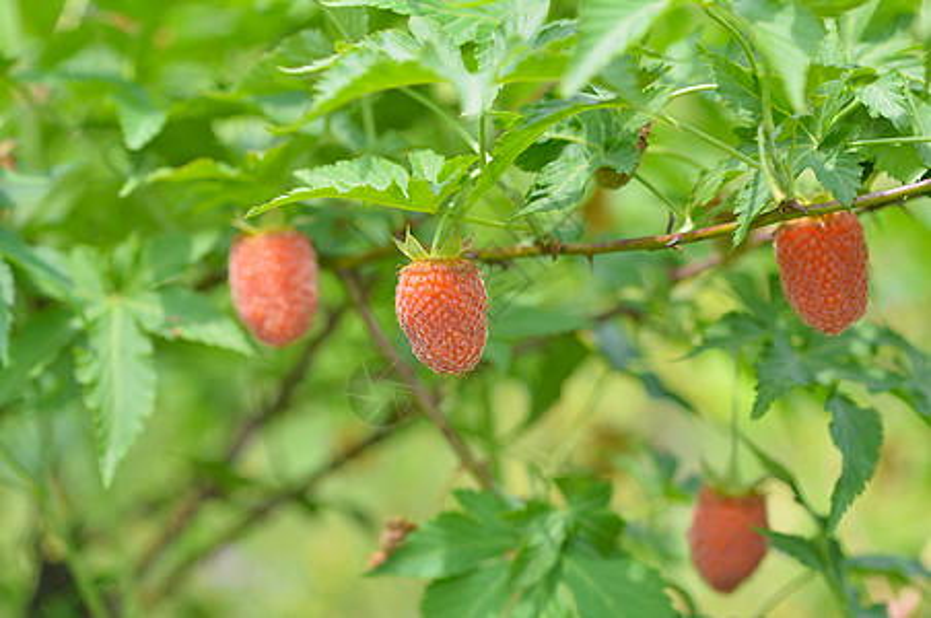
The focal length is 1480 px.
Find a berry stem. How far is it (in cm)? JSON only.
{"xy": [417, 386], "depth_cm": 29.3}
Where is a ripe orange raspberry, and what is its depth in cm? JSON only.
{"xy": [824, 268], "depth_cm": 23.7}
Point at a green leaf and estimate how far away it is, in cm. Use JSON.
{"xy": [116, 382], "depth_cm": 27.7}
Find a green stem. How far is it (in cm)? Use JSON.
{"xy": [734, 431], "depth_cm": 29.5}
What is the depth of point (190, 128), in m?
0.31
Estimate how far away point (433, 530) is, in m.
0.28
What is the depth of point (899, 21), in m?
0.26
